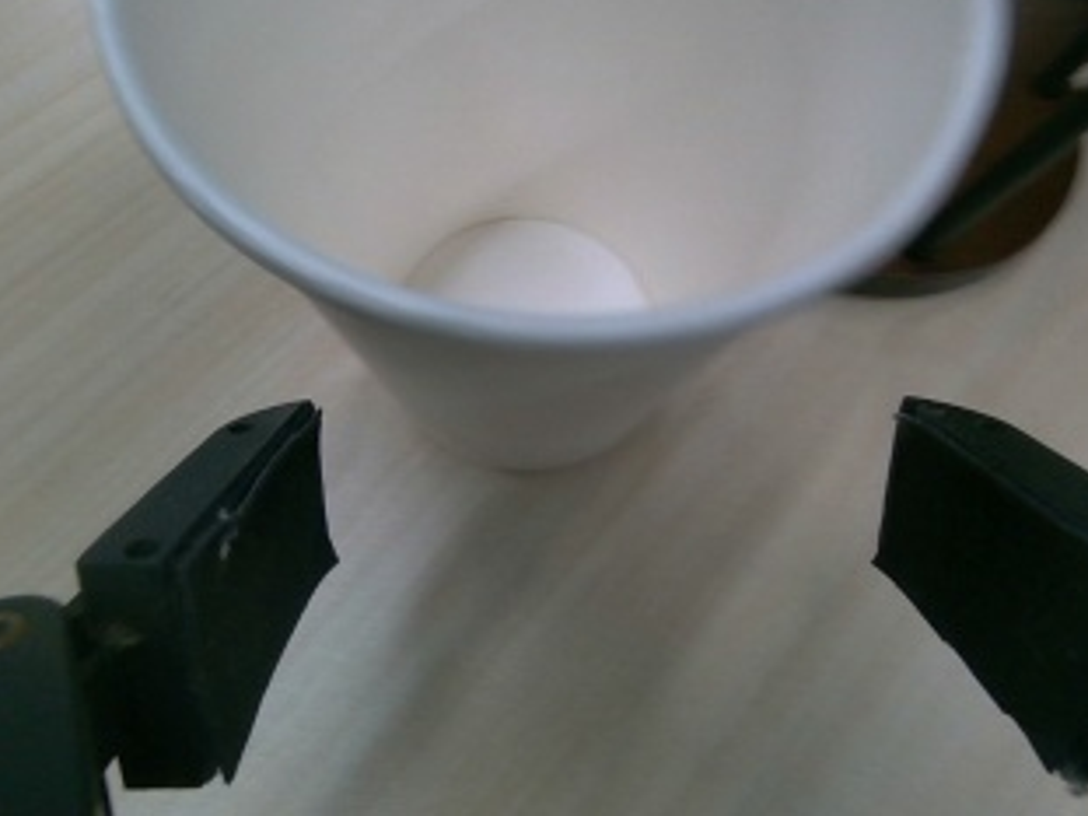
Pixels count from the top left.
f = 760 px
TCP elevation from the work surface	5.3 centimetres
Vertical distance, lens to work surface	16.2 centimetres
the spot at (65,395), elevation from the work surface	0.0 centimetres
